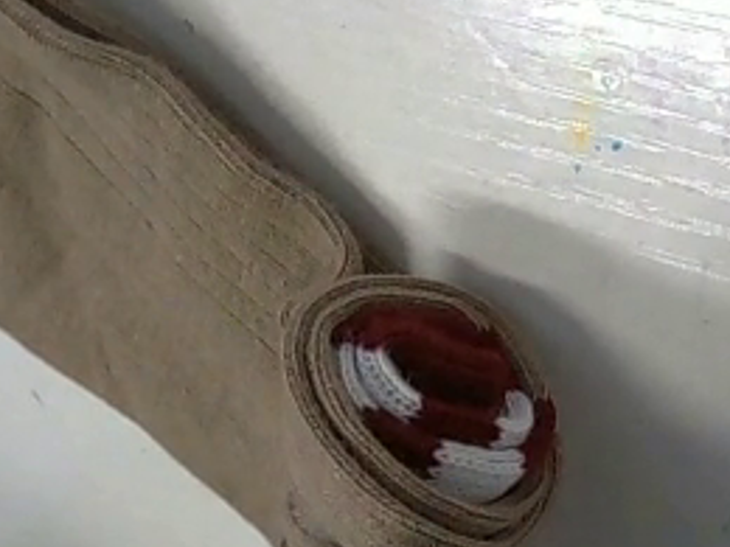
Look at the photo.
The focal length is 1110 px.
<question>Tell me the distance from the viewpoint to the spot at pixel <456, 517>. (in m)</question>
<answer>approx. 0.12 m</answer>
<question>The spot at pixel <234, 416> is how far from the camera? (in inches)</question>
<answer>approx. 7 in</answer>
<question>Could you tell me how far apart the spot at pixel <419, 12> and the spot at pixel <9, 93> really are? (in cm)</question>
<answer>approx. 8 cm</answer>
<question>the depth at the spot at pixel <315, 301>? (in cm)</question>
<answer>approx. 14 cm</answer>
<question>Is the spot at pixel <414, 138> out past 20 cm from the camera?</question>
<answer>no</answer>
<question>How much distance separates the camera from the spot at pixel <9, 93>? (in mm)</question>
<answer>approx. 175 mm</answer>
